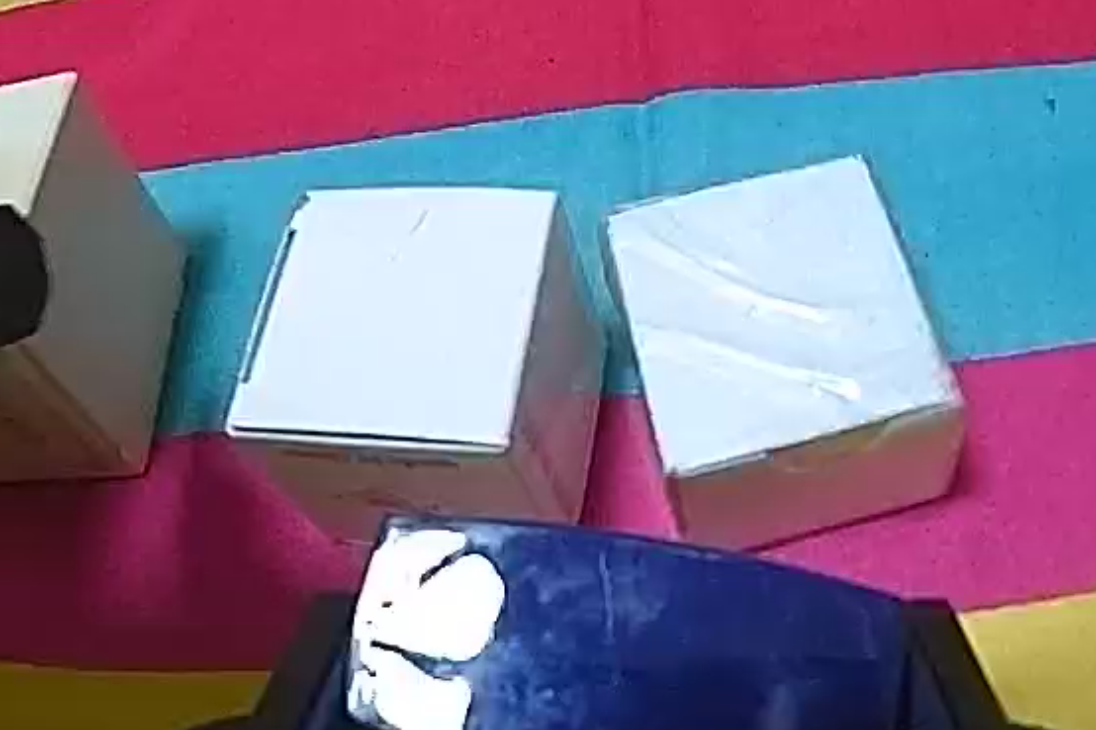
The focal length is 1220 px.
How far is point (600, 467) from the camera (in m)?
0.186
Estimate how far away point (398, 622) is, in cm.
10.1
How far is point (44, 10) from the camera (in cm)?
27.7
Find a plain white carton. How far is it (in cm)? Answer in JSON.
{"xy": [796, 378], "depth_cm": 15.4}
